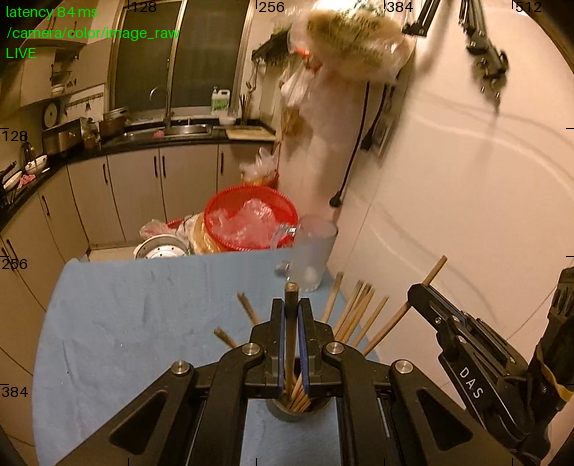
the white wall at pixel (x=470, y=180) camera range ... 273 millimetres
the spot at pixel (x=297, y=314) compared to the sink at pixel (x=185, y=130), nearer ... The spot at pixel (x=297, y=314)
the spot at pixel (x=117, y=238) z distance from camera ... 1331 millimetres
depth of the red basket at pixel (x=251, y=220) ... 728 millimetres
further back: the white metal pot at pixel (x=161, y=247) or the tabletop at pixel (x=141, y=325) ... The white metal pot
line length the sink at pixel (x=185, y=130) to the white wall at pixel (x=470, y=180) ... 1523 millimetres
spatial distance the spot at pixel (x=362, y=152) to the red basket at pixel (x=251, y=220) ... 402 millimetres
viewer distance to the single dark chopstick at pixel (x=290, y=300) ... 111 millimetres
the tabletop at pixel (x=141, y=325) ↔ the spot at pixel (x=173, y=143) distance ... 1127 millimetres
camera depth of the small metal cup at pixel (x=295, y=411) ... 195 millimetres
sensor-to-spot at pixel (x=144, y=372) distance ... 256 millimetres
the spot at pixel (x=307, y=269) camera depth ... 444 millimetres
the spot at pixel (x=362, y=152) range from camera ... 550 millimetres
